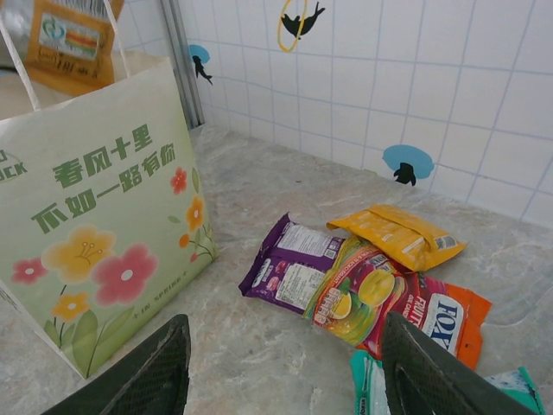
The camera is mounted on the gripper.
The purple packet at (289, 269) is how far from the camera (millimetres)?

404

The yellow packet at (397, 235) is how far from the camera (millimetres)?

403

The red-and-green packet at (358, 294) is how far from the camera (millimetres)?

351

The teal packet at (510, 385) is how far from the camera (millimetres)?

276

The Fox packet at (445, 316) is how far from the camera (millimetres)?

347

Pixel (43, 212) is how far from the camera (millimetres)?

250

